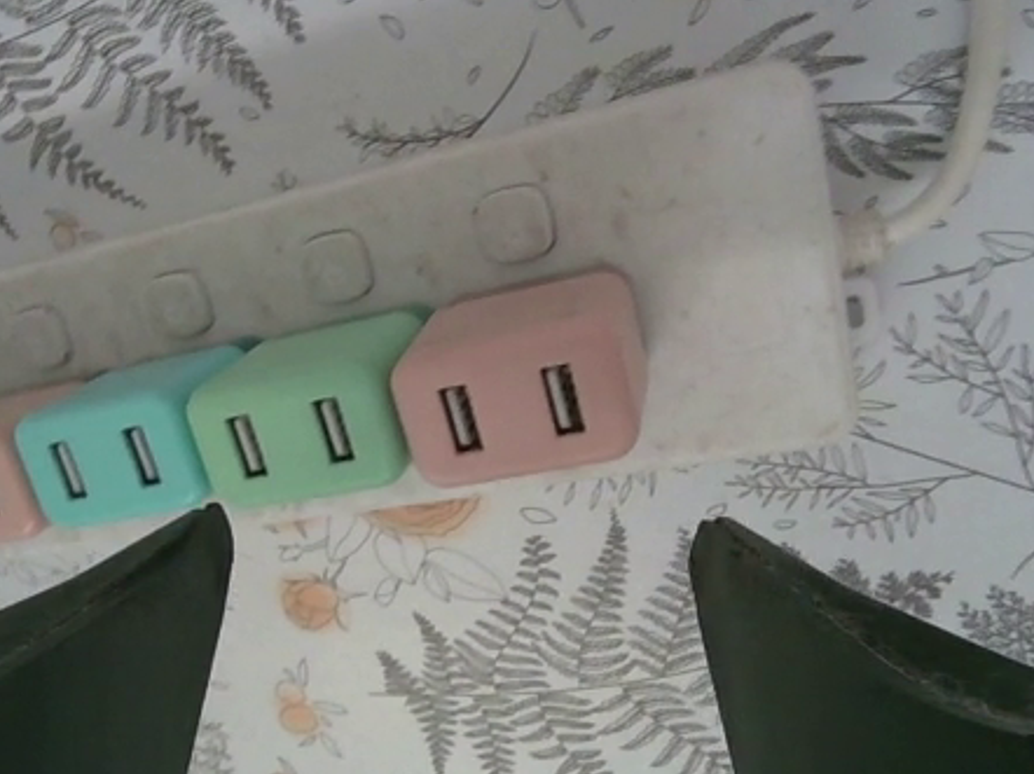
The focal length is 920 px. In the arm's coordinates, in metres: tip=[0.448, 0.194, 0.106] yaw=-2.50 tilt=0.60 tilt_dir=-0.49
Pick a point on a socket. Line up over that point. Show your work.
Socket: pixel (745, 260)
Where the gripper would land: (481, 501)
Gap right in the picture: about 0.040 m
Gap up in the picture: about 0.037 m
Picture right, in the arm's axes = (cos(yaw), sin(yaw)) = (cos(-2.50), sin(-2.50)) = (-0.801, -0.598)
Picture up, in the arm's axes = (-sin(yaw), cos(yaw)) = (0.598, -0.801)
Move = gap right * picture right + gap up * picture up = 0.040 * (-0.801, -0.598) + 0.037 * (0.598, -0.801) = (-0.010, -0.054) m
New position = tip + move = (0.448, 0.194) + (-0.010, -0.054) = (0.438, 0.140) m
Distance to move = sqrt((-0.010)^2 + (-0.054)^2) = 0.055 m
Lined up to begin with (within 0.02 m)? 0.055 >= 0.02, so no
